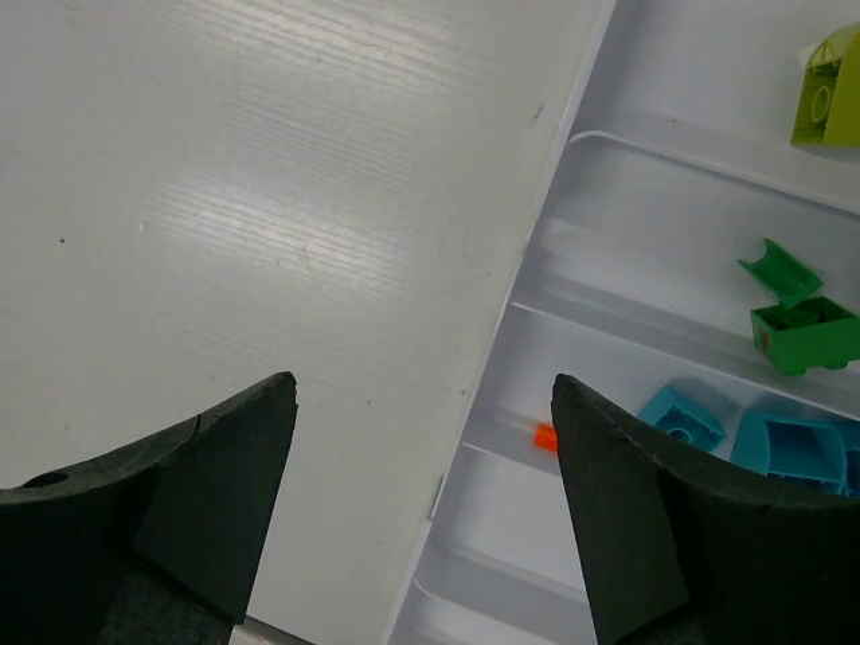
Q1. How far ahead of the fingertips, along the approach axis, is the green lego @ (828, 110) in mm? A rough figure will do. Say it as you would aloud.
A1. one hundred eight millimetres

Q2. Give the along-axis distance from the fingertip plane to the white tray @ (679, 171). In mm, please. A rough figure will do. Say it as you would aloud.
A2. one hundred twenty-three millimetres

Q3. Left or right of the gripper: the white tray?
A3. right

Q4. Left/right offset of the green lego @ (828, 110) with respect to the end effector in mm? A rough figure will do. Say it as you would aloud.
A4. right by one hundred fifty-two millimetres

